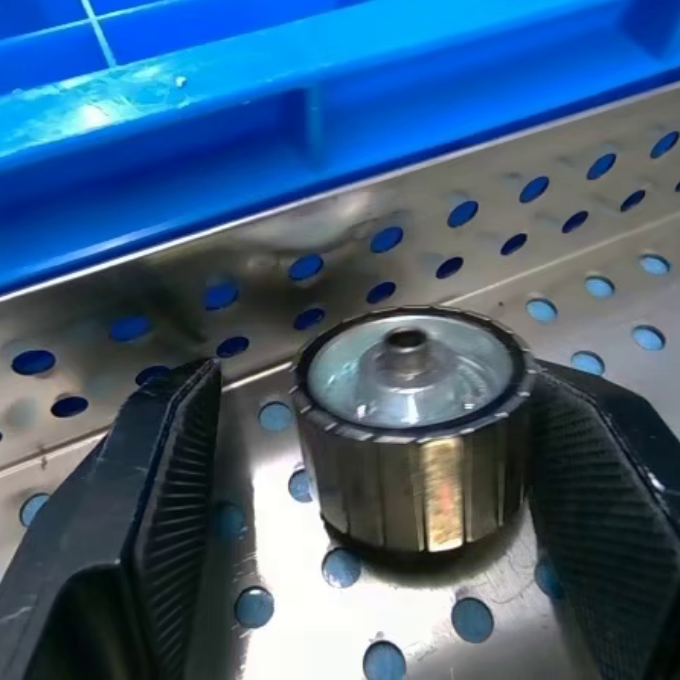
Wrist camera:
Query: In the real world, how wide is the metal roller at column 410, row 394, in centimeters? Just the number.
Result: 3.2
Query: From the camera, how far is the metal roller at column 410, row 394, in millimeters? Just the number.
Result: 83
